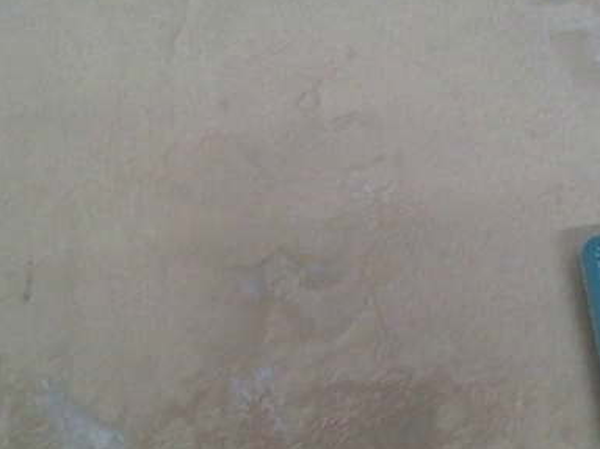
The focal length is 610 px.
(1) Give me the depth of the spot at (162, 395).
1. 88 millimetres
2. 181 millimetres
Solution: 2
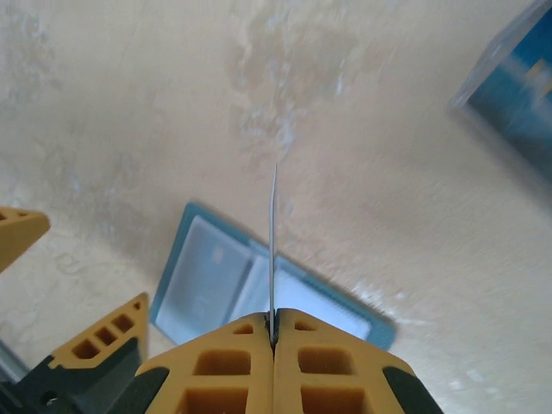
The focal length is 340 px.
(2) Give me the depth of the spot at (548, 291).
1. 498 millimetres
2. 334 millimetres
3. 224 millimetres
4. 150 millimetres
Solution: 4
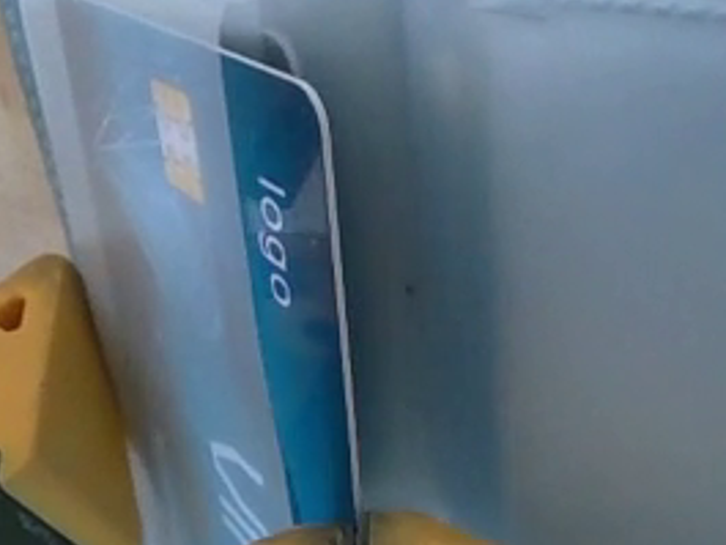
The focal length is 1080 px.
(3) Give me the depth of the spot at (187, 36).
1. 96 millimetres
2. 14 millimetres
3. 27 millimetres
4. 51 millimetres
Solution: 1
